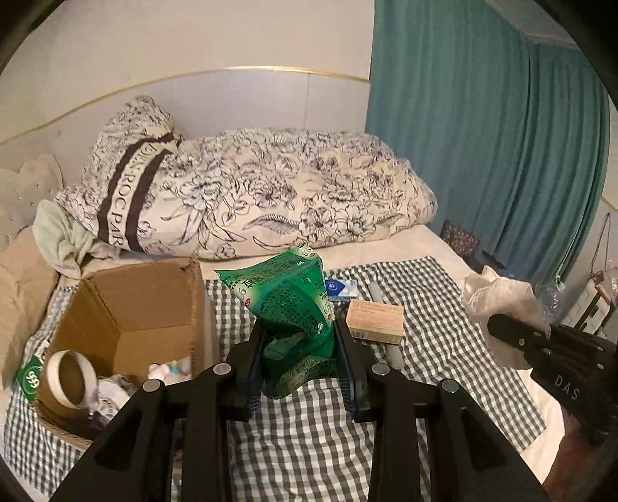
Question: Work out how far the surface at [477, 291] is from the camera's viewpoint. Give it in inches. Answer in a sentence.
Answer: The surface at [477, 291] sits 5.5 inches from the camera.

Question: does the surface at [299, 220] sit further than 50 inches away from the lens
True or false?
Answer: False

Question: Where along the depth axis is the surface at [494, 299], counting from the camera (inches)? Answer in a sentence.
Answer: Along the camera's viewing axis, the surface at [494, 299] is 4.9 inches out.

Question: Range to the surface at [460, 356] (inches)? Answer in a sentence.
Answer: In this image, the depth of the surface at [460, 356] is roughly 14.5 inches.

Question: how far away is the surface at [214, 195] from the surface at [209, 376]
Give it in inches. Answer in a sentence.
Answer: The 3D distance between the surface at [209, 376] and the surface at [214, 195] comes to 20.7 inches.

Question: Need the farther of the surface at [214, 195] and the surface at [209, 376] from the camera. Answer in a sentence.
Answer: Between the surface at [214, 195] and the surface at [209, 376], the one lying at greater depth is the surface at [214, 195].

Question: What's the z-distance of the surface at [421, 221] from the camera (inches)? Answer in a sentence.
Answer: Looking through the camera, the surface at [421, 221] is about 29.9 inches away.

